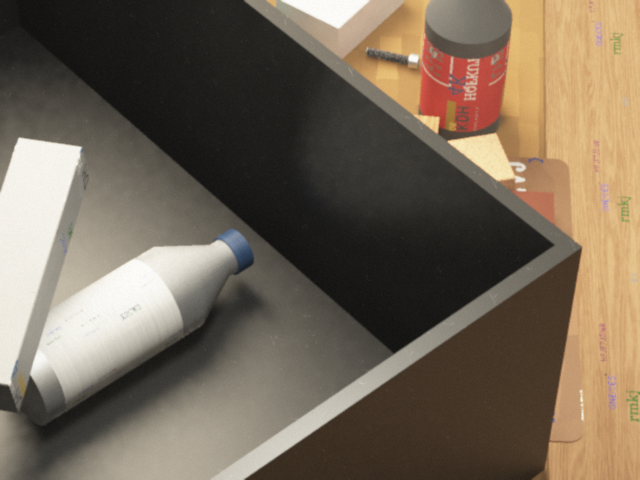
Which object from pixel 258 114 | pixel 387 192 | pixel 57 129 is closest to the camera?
pixel 387 192

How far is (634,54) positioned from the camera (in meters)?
2.673

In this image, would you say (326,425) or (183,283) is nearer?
(326,425)

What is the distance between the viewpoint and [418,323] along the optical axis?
4.296ft

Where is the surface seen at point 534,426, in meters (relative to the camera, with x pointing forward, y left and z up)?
(1.242, -0.137, -0.119)

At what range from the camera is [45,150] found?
4.291 feet

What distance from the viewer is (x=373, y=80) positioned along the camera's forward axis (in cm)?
155.3

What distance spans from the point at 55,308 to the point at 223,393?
12.9 cm

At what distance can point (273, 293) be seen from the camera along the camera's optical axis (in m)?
1.394

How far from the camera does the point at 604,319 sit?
2.348 meters

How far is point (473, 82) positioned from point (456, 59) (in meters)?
0.026

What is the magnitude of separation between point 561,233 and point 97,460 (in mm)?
359

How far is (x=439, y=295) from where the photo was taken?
1269 mm

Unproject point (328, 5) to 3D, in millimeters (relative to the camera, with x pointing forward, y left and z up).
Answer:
(1555, -7, 187)

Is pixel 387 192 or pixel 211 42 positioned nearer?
pixel 387 192

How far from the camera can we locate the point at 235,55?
132.6 centimetres

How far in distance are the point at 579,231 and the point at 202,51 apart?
45.91 inches
